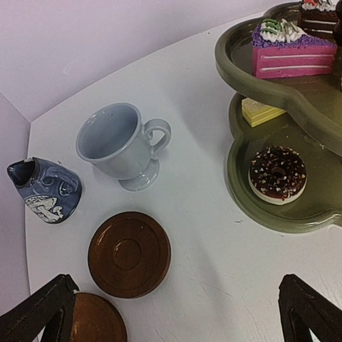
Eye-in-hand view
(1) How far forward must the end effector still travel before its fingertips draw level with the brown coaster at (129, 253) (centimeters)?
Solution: Approx. 14.5 cm.
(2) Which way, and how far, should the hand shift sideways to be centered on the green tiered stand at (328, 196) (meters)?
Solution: Right by 0.173 m.
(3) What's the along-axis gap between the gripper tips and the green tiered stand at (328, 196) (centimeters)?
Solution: Approx. 14.5 cm.
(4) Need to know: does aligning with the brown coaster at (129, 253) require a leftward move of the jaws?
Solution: Yes.
